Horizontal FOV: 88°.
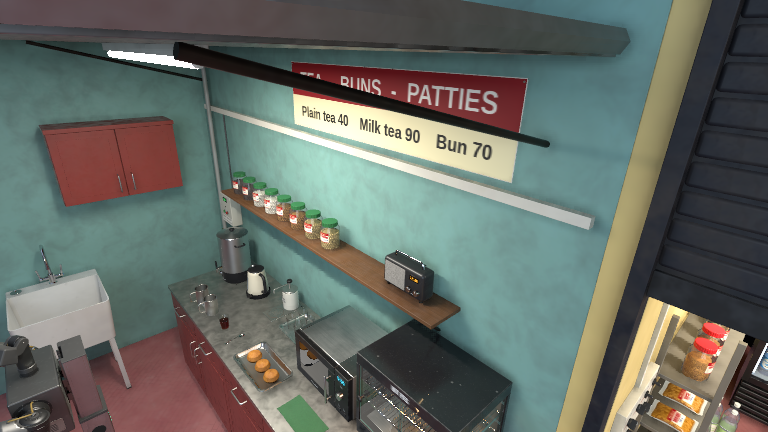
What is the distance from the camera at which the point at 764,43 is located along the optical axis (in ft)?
2.748

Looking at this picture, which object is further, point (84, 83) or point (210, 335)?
point (84, 83)

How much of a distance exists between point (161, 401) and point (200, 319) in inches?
38.11

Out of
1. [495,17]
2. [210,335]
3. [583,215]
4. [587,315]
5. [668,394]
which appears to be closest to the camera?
[495,17]

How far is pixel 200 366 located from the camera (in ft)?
9.775

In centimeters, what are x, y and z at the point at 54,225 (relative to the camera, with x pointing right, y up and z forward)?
(-253.1, -7.3, 304.8)

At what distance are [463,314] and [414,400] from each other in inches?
17.01

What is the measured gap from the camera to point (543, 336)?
58.74 inches

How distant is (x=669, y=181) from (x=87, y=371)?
2453 millimetres

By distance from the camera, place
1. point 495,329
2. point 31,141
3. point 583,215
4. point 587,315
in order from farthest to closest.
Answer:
point 31,141
point 495,329
point 587,315
point 583,215

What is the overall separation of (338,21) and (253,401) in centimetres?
215.3

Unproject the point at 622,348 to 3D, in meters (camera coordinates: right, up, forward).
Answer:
(0.720, -0.400, 1.197)

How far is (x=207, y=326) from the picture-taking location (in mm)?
2678

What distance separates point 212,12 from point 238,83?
278.8 centimetres

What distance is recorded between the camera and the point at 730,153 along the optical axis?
92.0cm

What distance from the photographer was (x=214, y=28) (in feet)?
1.277

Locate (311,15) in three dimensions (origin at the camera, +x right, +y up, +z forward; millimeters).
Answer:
(-81, 223, 441)

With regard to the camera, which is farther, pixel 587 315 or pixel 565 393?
pixel 565 393

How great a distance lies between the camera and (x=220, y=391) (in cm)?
266.8

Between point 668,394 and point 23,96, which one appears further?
point 23,96

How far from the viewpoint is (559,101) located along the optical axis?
1243 millimetres

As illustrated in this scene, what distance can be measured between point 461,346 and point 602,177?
1002mm

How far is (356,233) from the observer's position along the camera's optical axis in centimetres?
224.1
